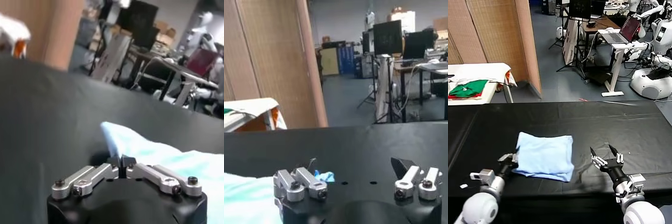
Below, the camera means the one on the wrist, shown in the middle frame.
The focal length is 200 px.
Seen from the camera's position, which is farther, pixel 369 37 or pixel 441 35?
pixel 441 35

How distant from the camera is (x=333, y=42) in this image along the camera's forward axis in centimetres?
666.2

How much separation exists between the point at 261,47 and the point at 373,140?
1651 millimetres

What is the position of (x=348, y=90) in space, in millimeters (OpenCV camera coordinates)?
(317, -539, 5021)

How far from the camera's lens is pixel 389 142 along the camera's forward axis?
529mm

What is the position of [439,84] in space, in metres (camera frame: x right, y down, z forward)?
(1.932, -0.515, 3.631)

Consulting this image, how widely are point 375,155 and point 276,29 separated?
173.9 cm

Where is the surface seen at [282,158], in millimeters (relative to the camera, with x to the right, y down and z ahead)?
(-143, 124, 536)

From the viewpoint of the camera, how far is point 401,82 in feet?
7.22

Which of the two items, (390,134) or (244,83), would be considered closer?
(390,134)

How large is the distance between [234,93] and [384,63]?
1.76 metres

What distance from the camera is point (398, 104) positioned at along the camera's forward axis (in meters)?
2.50

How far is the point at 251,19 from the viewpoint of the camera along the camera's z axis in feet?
5.79

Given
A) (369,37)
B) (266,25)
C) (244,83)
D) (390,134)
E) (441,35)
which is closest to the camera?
(390,134)

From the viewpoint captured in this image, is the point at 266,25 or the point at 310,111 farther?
the point at 310,111

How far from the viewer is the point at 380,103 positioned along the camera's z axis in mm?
2642

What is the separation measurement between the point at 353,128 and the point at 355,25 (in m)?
6.86

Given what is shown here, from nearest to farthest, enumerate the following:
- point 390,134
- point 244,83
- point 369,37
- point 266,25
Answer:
point 390,134
point 266,25
point 244,83
point 369,37

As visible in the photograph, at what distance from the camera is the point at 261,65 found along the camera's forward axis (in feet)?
6.23

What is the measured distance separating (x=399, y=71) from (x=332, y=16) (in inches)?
204.79

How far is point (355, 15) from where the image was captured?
669.4cm

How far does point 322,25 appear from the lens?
661.5 cm

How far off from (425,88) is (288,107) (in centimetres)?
295.7
